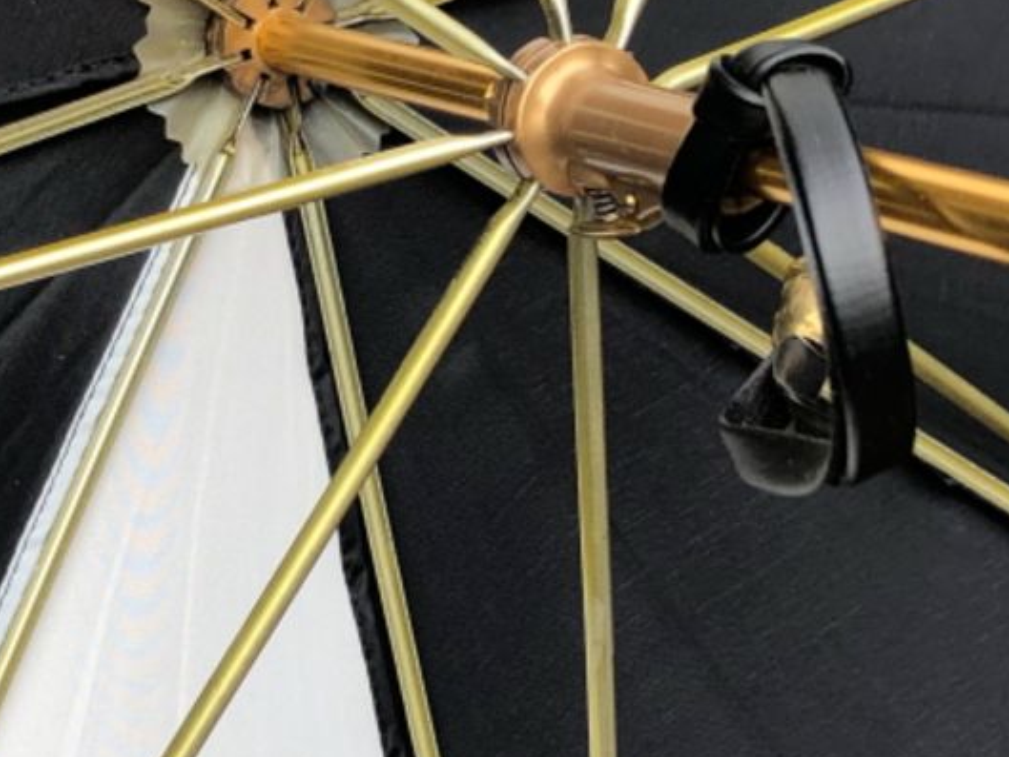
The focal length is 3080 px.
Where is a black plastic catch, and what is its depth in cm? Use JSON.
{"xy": [836, 292], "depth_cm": 33.9}
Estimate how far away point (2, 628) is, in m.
0.51
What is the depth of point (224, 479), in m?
0.53
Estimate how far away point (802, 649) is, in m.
0.52
